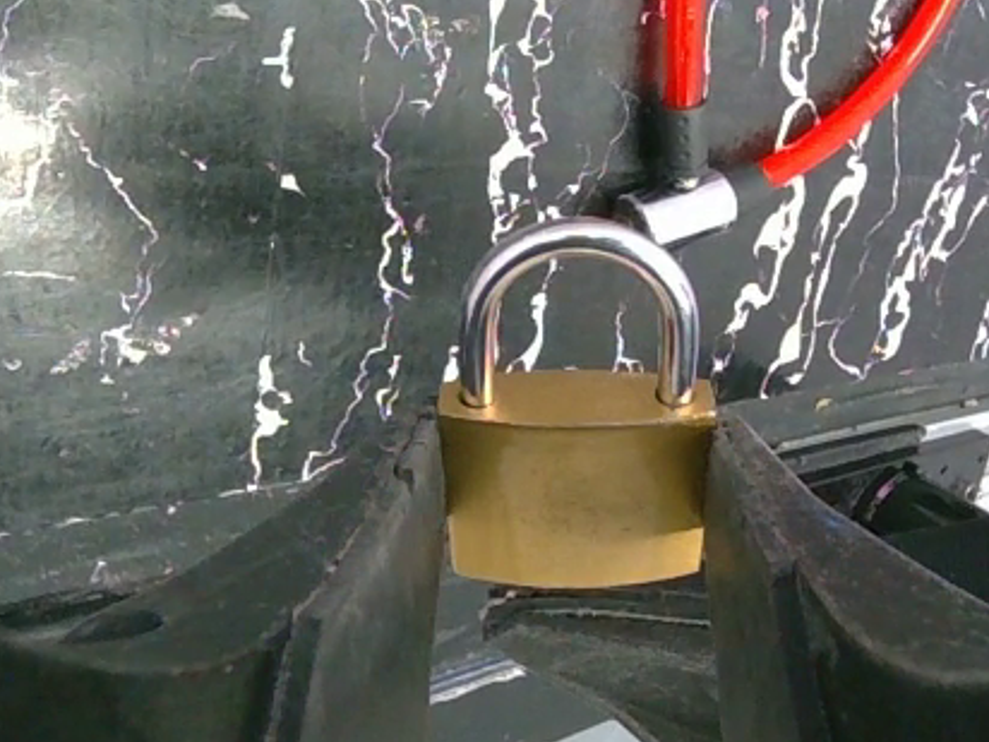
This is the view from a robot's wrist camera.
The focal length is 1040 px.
Teleop here, how wide is the brass padlock so I can set the jaws?
(A) 1 cm
(B) 7 cm
(C) 2 cm
(D) 4 cm
(D) 4 cm
distance camera the brass padlock
(A) 9 cm
(B) 13 cm
(B) 13 cm
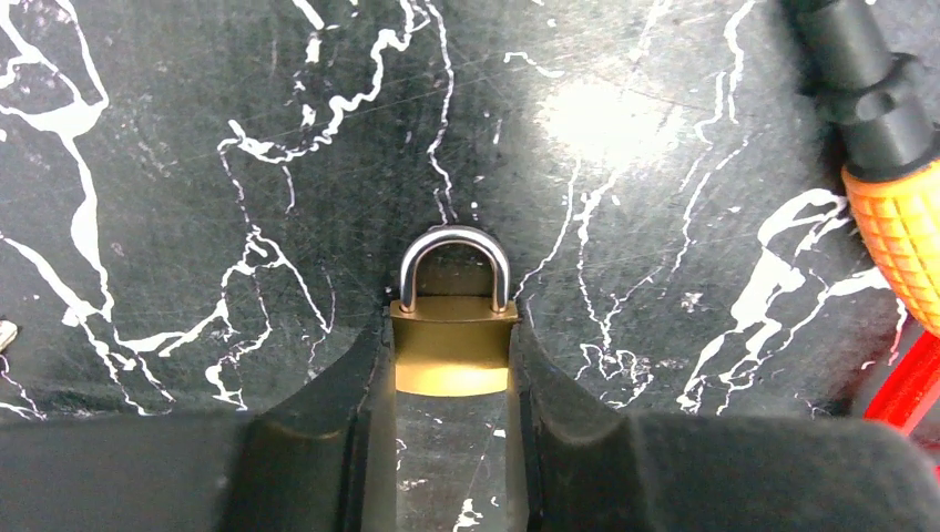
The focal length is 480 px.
distance camera the orange-handled screwdriver
(A) 5 cm
(B) 10 cm
(C) 17 cm
(B) 10 cm
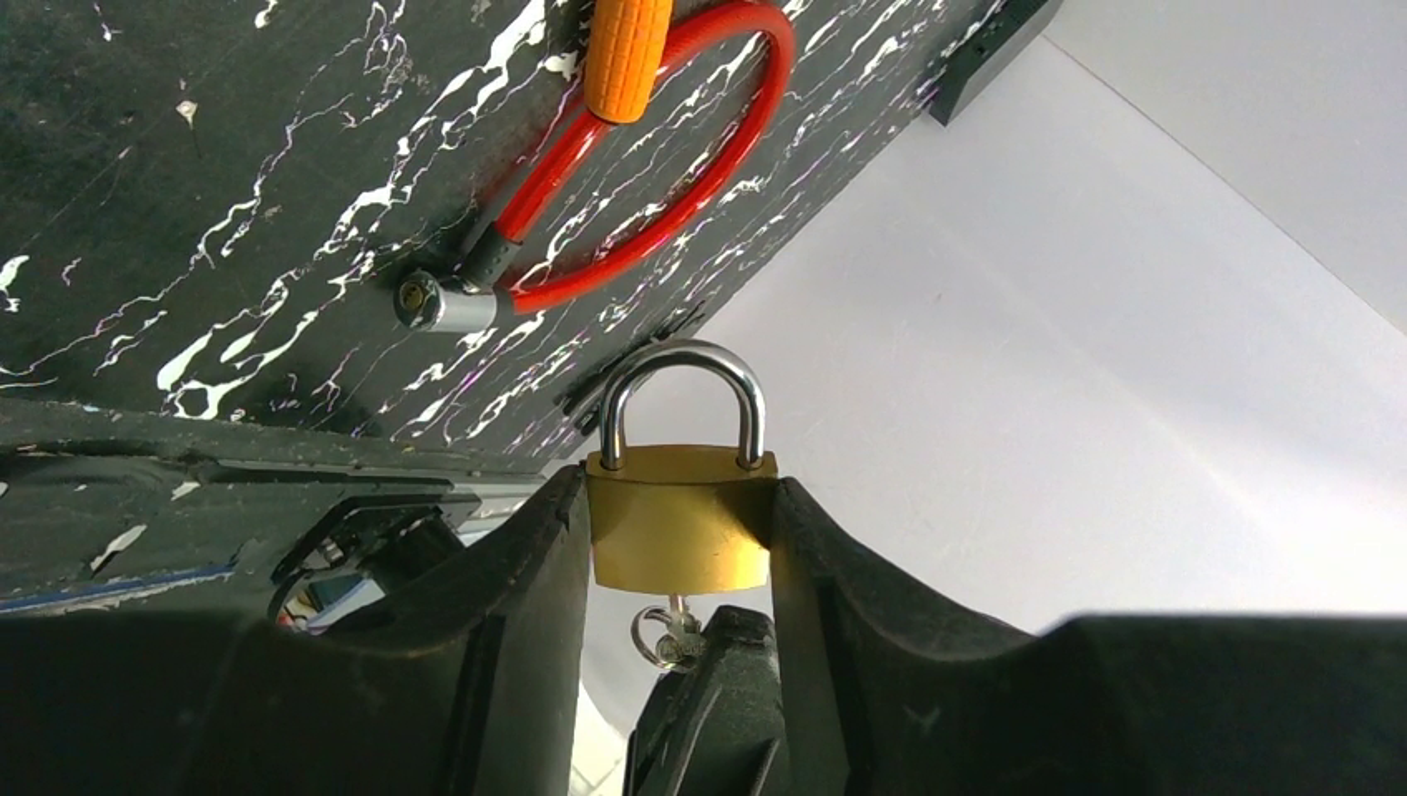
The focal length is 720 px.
distance camera the steel shackle
(A) 25 cm
(B) 7 cm
(C) 13 cm
(C) 13 cm
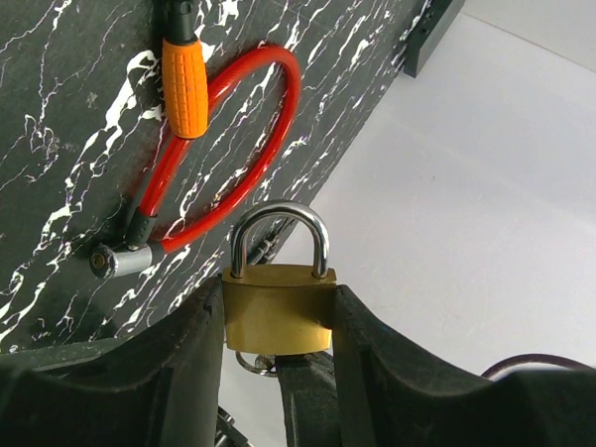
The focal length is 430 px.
distance camera the steel shackle
(A) 62 cm
(B) 37 cm
(C) 22 cm
(D) 13 cm
(D) 13 cm
